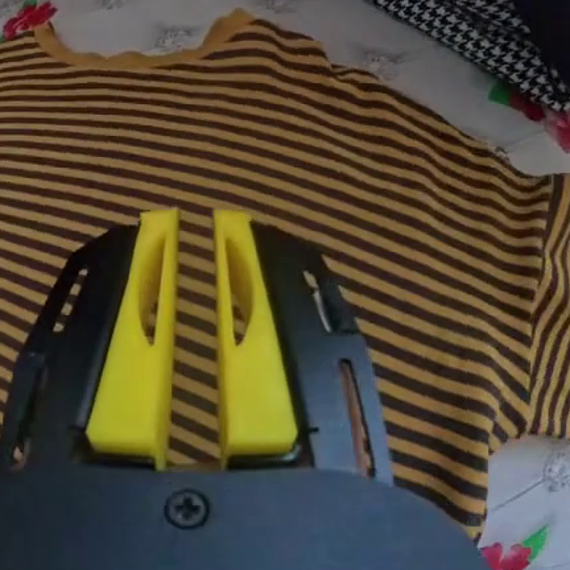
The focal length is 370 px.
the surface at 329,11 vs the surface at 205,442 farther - The surface at 329,11.
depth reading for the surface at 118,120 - 0.275 m.
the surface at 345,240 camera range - 0.260 m.
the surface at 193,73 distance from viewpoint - 0.289 m.
